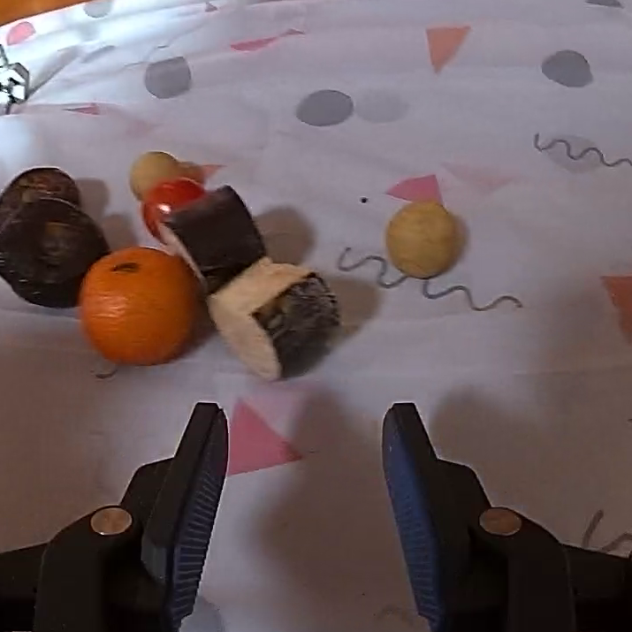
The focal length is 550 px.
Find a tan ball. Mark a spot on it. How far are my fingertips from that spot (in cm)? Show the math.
Where the fingertips would meet: pixel (307, 423), depth ~ 12.9 cm
Tan ball: pixel (421, 235), depth ~ 18.3 cm
Forward = object depth - fingertip depth = 18.3 - 12.9 = 5.4 cm
Right of the fingertips ~ 3.9 cm
Down from the fingertips ~ -4.9 cm
Straight-line distance = sqrt(forward**2 + right**2 + down**2) = sqrt(5.4**2 + 3.9**2 + (-4.9)**2) = 8.3 cm
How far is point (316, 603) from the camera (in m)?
0.118
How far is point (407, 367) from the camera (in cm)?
16.7
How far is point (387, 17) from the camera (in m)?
0.341
